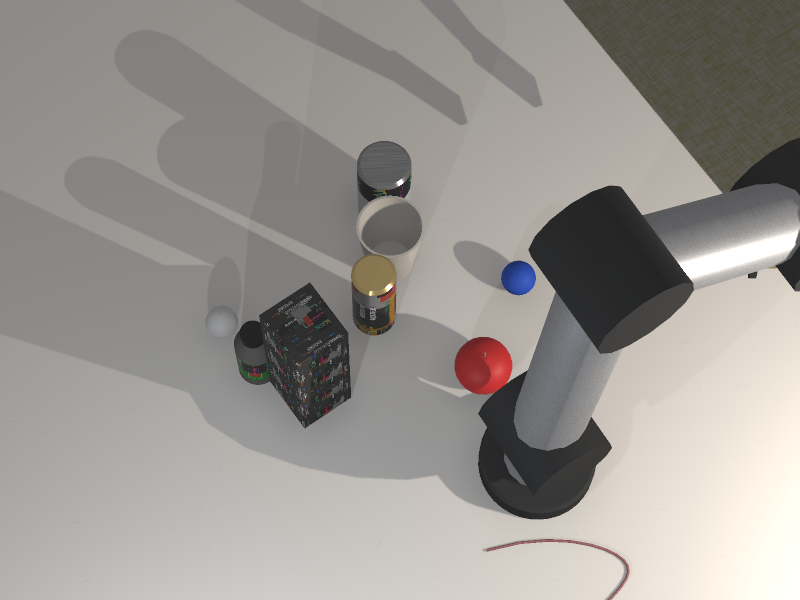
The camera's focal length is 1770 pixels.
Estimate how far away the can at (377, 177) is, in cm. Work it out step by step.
Physical span ≈ 6.4 cm
Edges: (357, 177), (410, 177)
Span in the image = 410 − 357 = 53 px
Distance = focal length × physical span ÷ span in the image = 1770 × 6.4 ÷ 53 = 213.7 cm
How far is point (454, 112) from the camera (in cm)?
230.0
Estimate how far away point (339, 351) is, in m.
1.983
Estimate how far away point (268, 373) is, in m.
2.129
